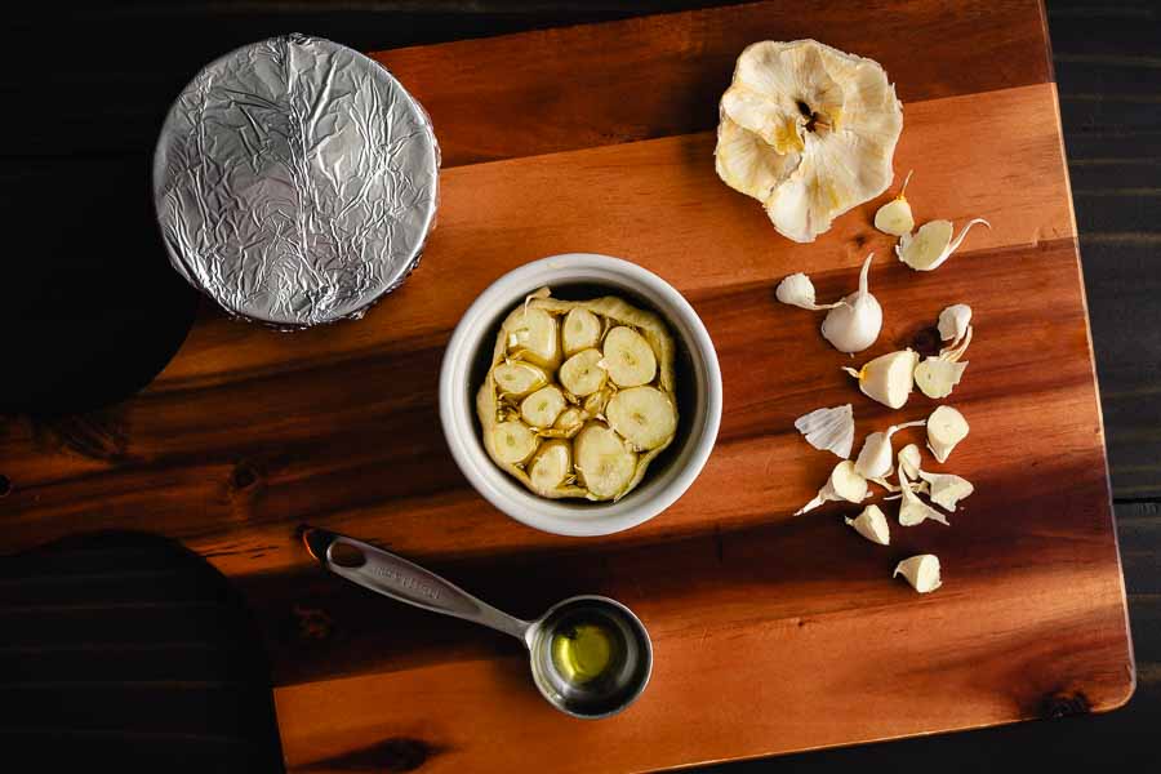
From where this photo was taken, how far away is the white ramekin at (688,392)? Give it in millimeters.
374 mm
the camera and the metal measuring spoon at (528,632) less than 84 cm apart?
Yes
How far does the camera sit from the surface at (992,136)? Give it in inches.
16.2 in
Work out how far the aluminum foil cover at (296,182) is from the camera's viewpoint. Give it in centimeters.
40.2 cm
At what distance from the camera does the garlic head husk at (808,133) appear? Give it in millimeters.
403 mm
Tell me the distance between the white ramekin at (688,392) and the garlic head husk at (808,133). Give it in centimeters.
9.6 cm
